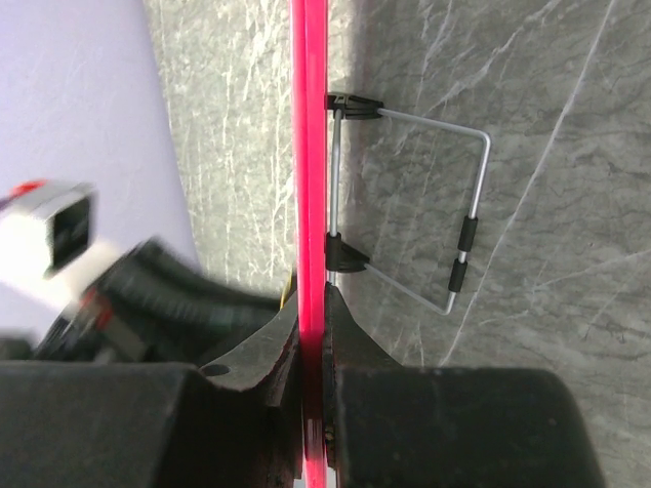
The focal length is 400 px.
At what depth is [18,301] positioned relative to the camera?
70.2 cm

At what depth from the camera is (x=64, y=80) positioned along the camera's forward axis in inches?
26.29

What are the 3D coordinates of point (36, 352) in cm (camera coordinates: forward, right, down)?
(26.3, -18.8, 7.0)

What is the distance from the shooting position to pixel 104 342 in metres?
0.248

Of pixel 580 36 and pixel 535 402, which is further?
pixel 580 36

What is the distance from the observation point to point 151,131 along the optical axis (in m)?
0.759

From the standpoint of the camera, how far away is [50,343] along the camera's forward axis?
0.266 m

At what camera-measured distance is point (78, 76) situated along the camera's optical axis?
0.678 m

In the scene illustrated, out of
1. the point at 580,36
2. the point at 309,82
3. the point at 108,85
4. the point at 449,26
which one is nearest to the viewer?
the point at 309,82

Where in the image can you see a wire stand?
[448, 205]

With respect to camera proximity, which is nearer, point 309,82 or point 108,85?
point 309,82

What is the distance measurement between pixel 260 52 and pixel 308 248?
42.7cm

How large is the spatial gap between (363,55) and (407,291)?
21.0 cm

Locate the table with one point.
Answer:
(571, 122)

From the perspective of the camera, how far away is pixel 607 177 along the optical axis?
0.219m

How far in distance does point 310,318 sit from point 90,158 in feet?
2.495

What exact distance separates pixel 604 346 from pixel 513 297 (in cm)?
6.2

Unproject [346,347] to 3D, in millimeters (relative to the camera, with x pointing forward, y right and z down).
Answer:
(87, 4, 22)

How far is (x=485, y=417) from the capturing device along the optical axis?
0.100ft
